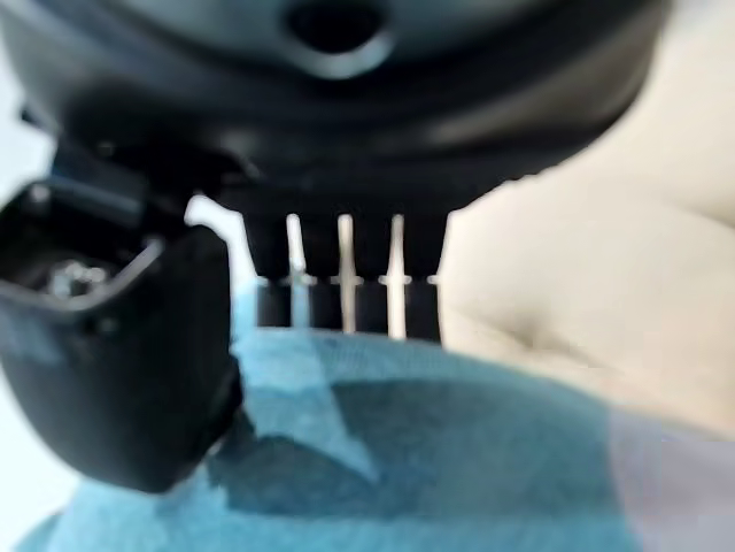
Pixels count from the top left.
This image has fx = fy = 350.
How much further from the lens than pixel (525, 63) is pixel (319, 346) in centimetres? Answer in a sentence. The depth gap between pixel (525, 63) and the farther pixel (319, 346) is 4.9cm.
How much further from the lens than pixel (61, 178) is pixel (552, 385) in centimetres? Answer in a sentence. The depth gap between pixel (61, 178) and the farther pixel (552, 385) is 3.4cm.
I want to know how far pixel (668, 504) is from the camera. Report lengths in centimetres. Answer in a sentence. The camera is separated from pixel (668, 504) by 8.2cm.
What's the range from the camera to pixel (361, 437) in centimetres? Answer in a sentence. Measured from the camera, pixel (361, 437) is 8.3cm away.
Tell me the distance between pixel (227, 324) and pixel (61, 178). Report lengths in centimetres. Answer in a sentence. Between pixel (227, 324) and pixel (61, 178), the distance is 3.9cm.
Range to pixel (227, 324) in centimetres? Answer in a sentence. Seen from the camera, pixel (227, 324) lies at a depth of 7.9cm.
